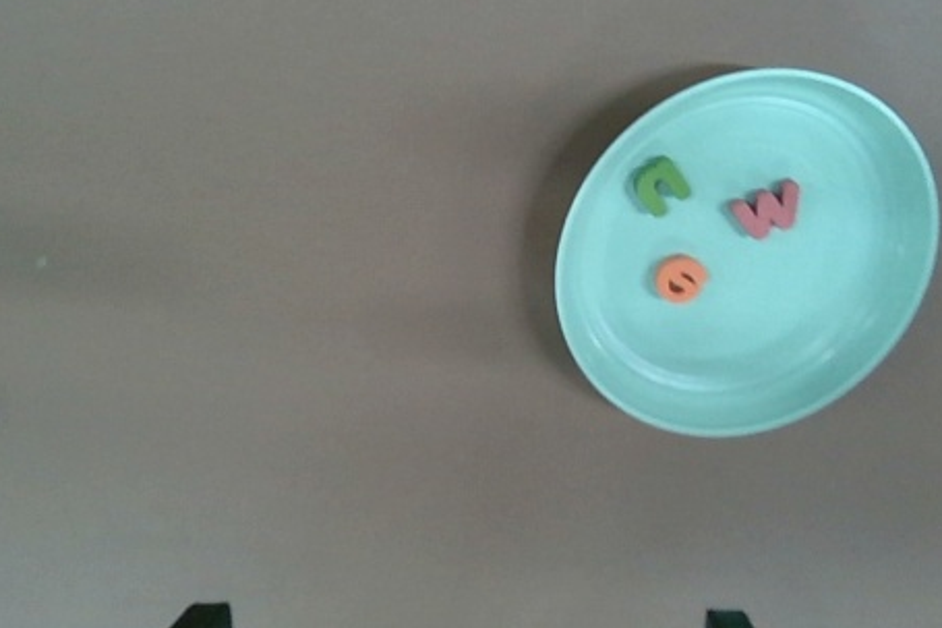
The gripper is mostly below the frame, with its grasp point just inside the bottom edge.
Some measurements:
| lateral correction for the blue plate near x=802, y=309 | right |
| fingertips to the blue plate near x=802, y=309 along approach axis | 0.286 m |
